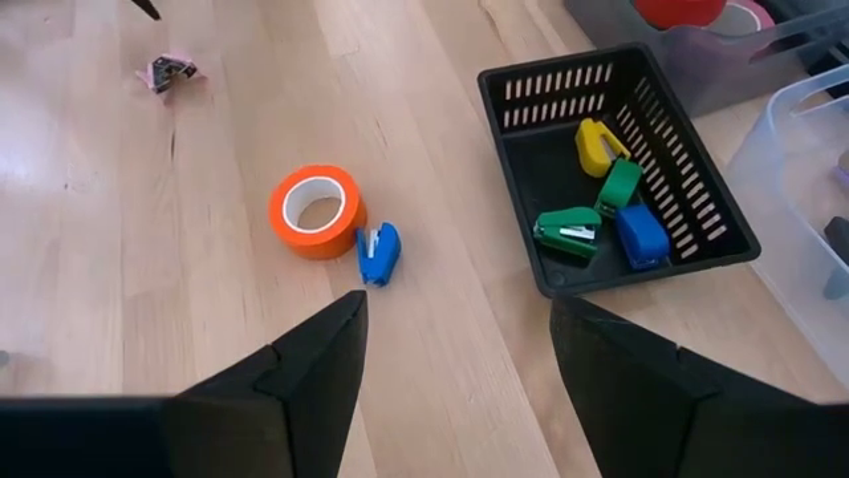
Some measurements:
Check whether the width of the small blue stapler located at x=378, y=252 is under 50 millimeters. Answer yes or no.
Answer: yes
How far from the orange tape roll located at x=316, y=210 is the black basket located at x=690, y=174?
Answer: around 238 millimeters
Find which of the black basket located at x=690, y=174 and the orange tape roll located at x=316, y=210 lies farther from the camera.
Answer: the orange tape roll
